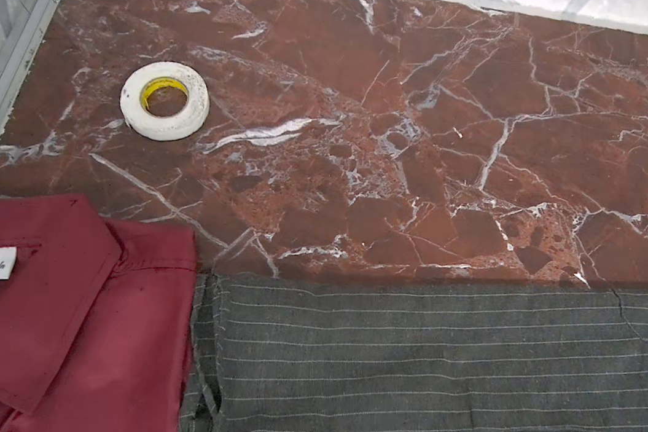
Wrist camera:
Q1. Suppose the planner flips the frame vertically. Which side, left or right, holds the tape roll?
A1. left

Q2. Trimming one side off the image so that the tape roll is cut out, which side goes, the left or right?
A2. left

